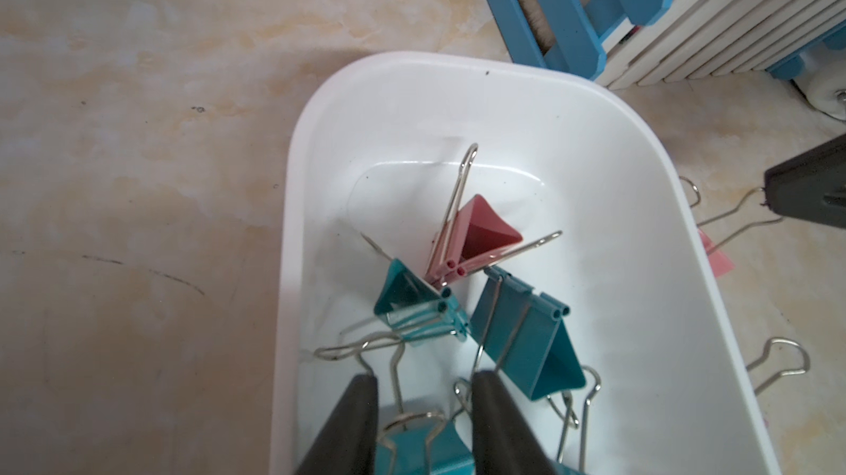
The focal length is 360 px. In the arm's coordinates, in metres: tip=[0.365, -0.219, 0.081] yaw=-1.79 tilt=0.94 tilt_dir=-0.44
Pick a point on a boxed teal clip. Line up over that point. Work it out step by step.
Boxed teal clip: at (425, 466)
Spot straight below the gripper: (372, 384)
Offset right in the image ~ 0.014 m
Offset up in the image ~ -0.023 m
Image right, in the arm's axes = (cos(yaw), sin(yaw)) = (cos(-1.79), sin(-1.79)) = (-0.217, -0.976)
Image up, in the arm's axes = (-sin(yaw), cos(yaw)) = (0.976, -0.217)
Move = offset right * image right + offset up * image up = 0.014 * (-0.217, -0.976) + (-0.023) * (0.976, -0.217) = (-0.025, -0.009) m
New position = tip + move = (0.365, -0.219) + (-0.025, -0.009) = (0.340, -0.228) m
Length of the move = sqrt((-0.025)**2 + (-0.009)**2) = 0.027 m
Lined up before moving (within 0.02 m)? 0.027 >= 0.02, so no
